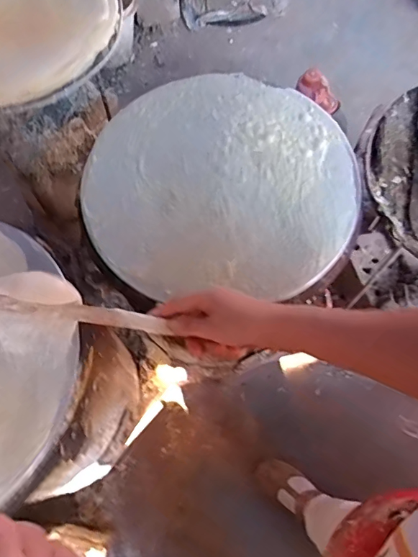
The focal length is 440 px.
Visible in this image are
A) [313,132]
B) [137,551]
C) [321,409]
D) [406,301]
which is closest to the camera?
[313,132]

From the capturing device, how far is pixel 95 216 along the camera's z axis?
0.587 meters

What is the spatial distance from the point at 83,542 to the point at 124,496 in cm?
30.9

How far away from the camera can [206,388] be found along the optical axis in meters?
1.340

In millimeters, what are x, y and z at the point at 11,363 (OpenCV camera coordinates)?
(-225, 95, 483)

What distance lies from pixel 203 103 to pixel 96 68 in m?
0.204

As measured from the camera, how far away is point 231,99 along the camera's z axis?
66.4 centimetres

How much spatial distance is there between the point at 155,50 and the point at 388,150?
1585 millimetres

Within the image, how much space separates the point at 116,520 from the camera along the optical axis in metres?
1.173

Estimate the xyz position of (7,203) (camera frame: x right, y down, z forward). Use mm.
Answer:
(-730, -274, 1515)

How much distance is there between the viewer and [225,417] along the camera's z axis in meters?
1.335

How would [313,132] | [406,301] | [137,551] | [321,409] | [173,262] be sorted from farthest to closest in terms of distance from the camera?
[321,409], [137,551], [406,301], [313,132], [173,262]

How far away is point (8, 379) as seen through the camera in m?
0.479

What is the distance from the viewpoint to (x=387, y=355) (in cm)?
41.2

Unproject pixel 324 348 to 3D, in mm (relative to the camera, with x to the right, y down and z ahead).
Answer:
(105, 64, 435)

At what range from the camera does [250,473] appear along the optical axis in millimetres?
1296

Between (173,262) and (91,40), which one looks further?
(91,40)

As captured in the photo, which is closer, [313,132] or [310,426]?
[313,132]

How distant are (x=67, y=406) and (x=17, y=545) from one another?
0.813 ft

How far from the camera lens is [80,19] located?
0.688m

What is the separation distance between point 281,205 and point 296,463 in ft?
3.219

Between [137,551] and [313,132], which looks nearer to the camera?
[313,132]

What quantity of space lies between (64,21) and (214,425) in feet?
3.574
